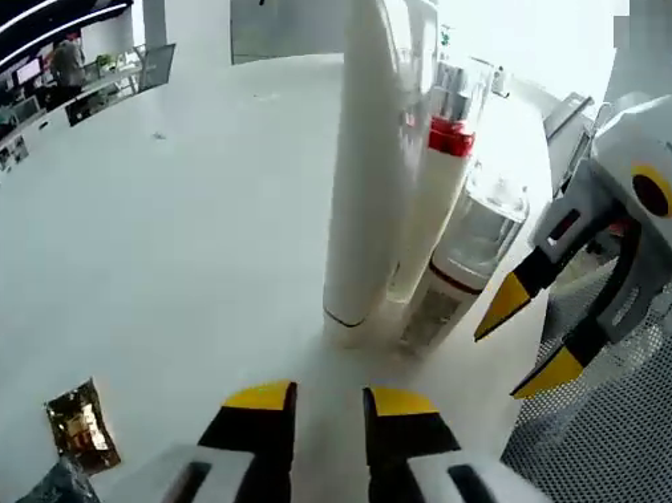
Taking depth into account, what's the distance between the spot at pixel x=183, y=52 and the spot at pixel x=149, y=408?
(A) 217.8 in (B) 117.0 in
(B)
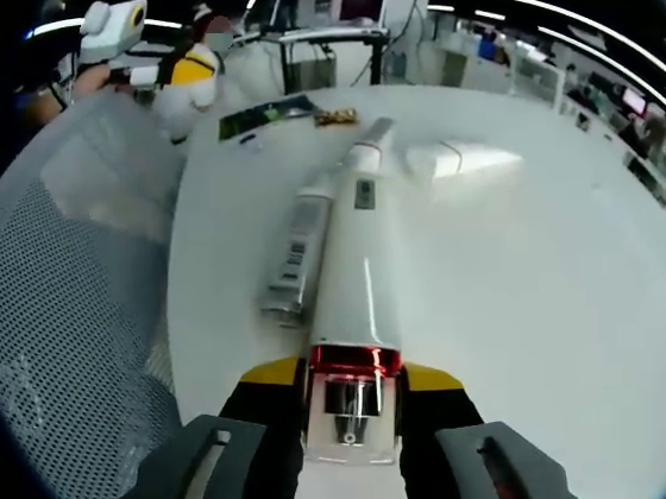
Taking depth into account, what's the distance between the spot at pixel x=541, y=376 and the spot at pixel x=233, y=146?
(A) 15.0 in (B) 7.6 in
(A)
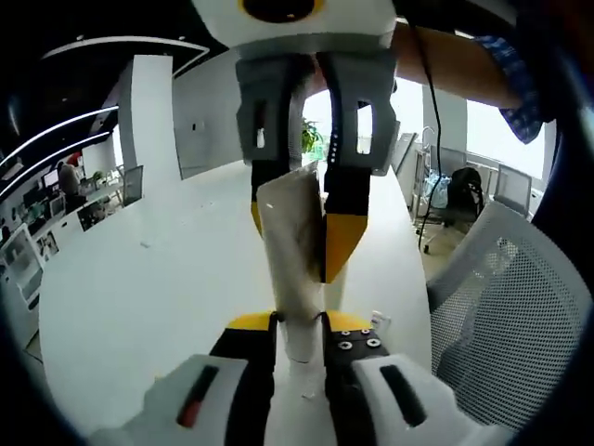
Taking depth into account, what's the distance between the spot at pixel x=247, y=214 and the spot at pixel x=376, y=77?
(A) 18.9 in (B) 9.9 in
(A)
